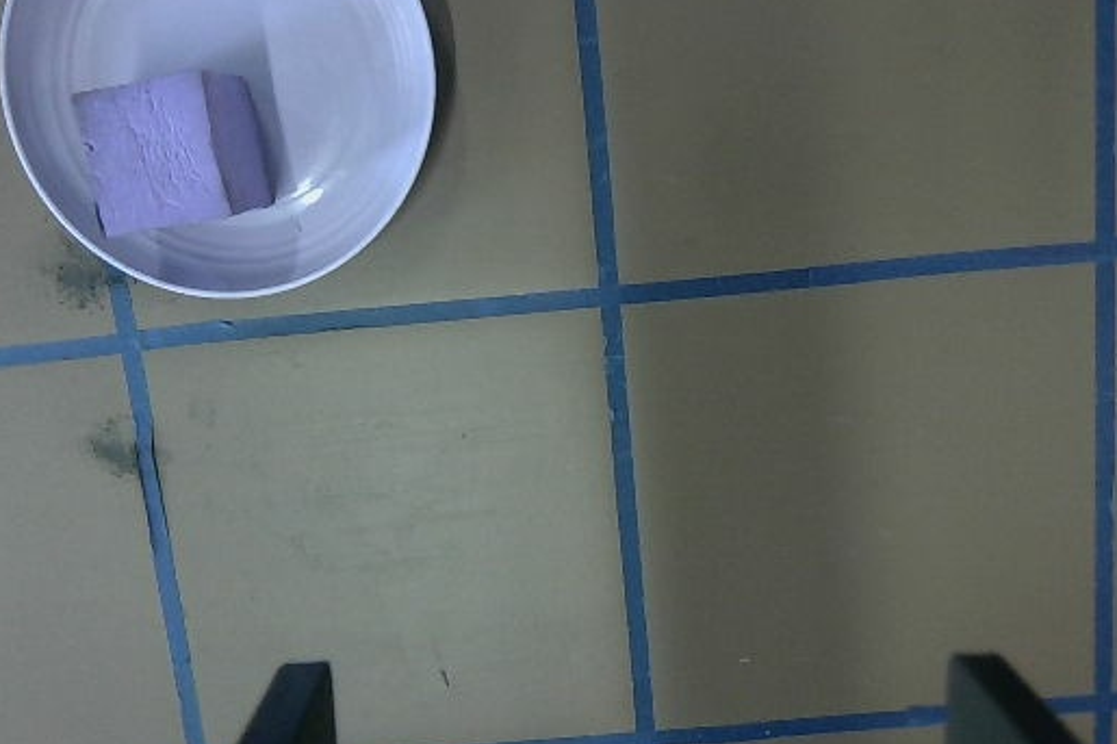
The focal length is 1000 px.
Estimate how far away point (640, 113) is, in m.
0.474
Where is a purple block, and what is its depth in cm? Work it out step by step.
Location: (174, 146)
Endpoints: (90, 168), (258, 133)
Size in the image = √((258 − 90)² + (168 − 133)²) = 172 px
Real size ≈ 7.4 cm
Depth = focal length × real size ÷ size in the image = 1000 × 7.4 ÷ 172 = 43.0 cm
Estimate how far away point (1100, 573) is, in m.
0.508
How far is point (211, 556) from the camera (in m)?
0.514
